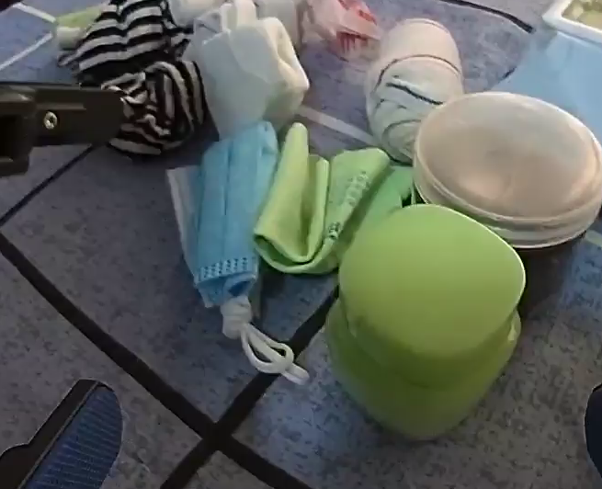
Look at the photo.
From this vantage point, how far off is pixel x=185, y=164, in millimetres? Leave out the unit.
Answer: 276
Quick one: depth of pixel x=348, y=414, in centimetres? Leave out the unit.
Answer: 18.6
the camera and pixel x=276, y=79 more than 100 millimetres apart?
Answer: yes
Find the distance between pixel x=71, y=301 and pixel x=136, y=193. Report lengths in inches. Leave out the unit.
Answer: 2.5
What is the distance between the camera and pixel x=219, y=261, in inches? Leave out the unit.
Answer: 7.7
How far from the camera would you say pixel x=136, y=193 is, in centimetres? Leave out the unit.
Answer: 26.5
